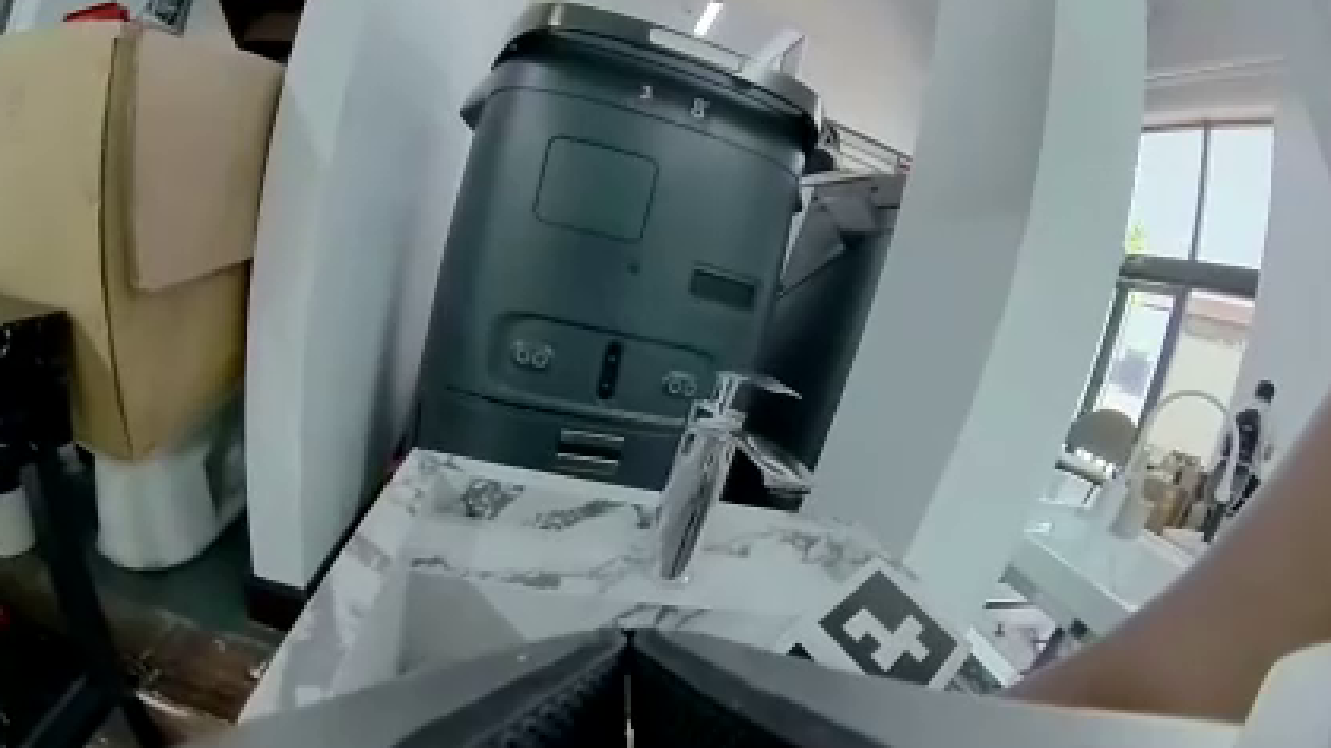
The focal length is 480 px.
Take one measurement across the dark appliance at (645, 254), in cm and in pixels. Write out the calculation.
Actual size ≈ 52.1 cm
Edges: (450, 217), (780, 280)
Apparent size = sqrt((780 - 450)^2 + (280 - 217)^2) = 336 px
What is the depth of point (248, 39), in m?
1.582
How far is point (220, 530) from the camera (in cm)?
82.9
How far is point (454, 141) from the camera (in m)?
1.009
